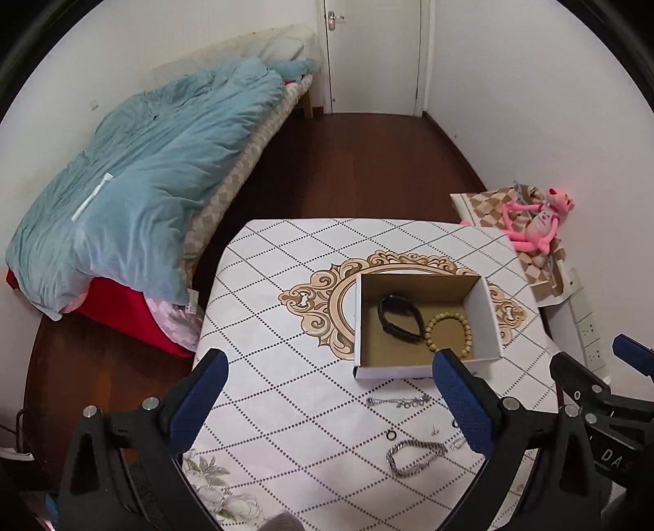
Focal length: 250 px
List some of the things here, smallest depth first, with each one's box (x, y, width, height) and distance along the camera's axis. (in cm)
- silver chain bracelet: [386, 440, 61, 38], 23.6 cm
- silver chain bracelet: [366, 394, 66, 15], 27.7 cm
- white cardboard box: [354, 273, 148, 106], 31.6 cm
- black wristband: [378, 294, 47, 49], 34.6 cm

